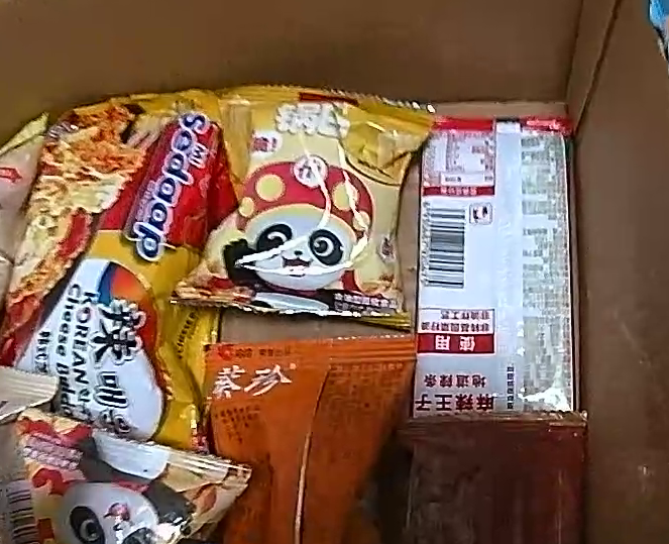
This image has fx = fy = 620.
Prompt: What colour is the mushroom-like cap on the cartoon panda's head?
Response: The cap is red with yellow spots.

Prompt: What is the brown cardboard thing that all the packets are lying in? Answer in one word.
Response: Box

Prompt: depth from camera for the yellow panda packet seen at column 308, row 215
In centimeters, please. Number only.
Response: 20.9

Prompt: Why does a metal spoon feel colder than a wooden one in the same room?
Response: Metal conducts heat away from your hand faster than wood does.

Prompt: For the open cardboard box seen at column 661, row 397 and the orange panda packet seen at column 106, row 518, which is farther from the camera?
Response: orange panda packet

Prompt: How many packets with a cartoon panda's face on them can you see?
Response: Two packets

